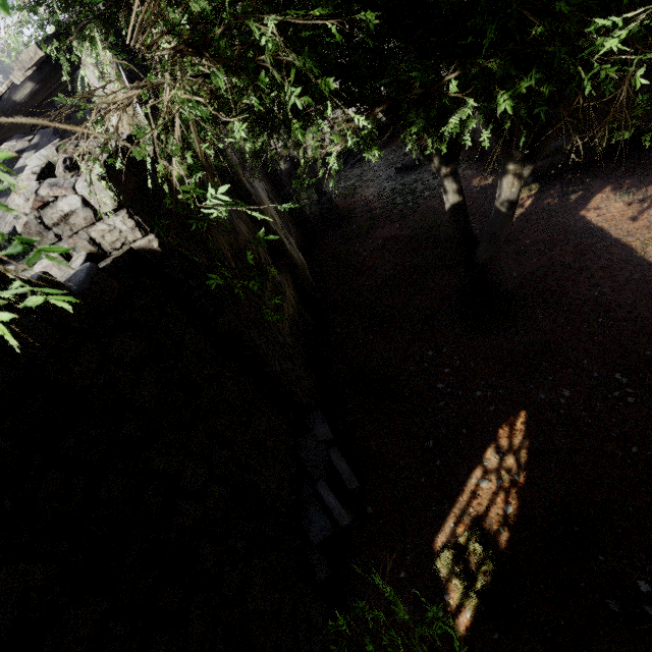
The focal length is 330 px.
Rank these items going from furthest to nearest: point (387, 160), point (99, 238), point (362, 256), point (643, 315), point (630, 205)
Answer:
1. point (387, 160)
2. point (362, 256)
3. point (630, 205)
4. point (643, 315)
5. point (99, 238)

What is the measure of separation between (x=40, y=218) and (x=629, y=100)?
13674 millimetres

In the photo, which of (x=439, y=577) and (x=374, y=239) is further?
(x=374, y=239)

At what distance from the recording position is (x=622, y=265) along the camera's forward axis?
7309 mm

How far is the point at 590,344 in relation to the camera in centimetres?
648

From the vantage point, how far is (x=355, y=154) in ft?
62.6

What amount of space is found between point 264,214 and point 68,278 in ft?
20.5

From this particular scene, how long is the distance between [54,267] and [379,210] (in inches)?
473

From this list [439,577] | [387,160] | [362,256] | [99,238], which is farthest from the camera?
[387,160]

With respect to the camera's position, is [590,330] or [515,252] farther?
[515,252]

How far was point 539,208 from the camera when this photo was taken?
9.72 metres

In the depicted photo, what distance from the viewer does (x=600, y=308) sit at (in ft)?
22.6

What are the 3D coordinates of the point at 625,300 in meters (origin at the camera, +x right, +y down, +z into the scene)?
(6.21, -0.54, 6.77)

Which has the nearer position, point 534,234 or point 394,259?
point 534,234

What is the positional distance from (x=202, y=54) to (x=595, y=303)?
8.32 m

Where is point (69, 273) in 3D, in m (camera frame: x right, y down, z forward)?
(-2.56, -0.52, 3.26)

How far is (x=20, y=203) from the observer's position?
3.71m

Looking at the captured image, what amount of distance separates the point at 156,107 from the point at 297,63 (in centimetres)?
528

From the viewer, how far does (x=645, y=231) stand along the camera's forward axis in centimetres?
763

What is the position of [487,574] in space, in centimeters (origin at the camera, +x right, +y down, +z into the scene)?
(237, 364, 479)

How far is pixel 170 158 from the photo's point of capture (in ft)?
18.0

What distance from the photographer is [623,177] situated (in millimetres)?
9047

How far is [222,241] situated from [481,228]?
8.08 m
